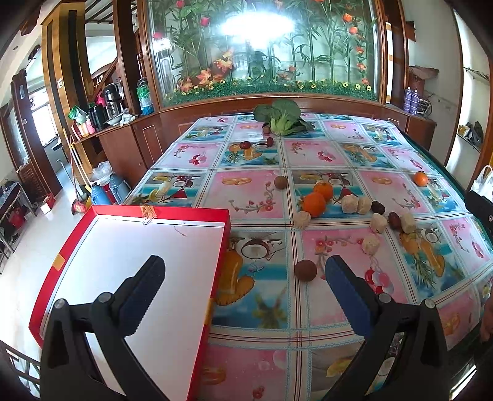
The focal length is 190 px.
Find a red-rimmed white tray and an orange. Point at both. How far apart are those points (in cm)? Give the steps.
Red-rimmed white tray: pixel (110, 244), depth ~ 22.7 cm
Orange: pixel (314, 202), depth ~ 24.1 cm
Offset across the image ~ 30.0 cm
Depth offset = 24.1 - 22.7 = 1.4 cm
Total distance = sqrt(offset across the image**2 + depth offset**2) = sqrt(30.0**2 + 1.4**2) = 30.0 cm
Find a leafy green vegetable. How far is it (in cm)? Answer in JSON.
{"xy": [281, 116], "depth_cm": 45.5}
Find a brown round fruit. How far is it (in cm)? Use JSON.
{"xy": [305, 269], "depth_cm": 17.8}
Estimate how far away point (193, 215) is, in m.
0.241
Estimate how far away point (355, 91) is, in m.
1.087
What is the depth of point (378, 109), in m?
1.081
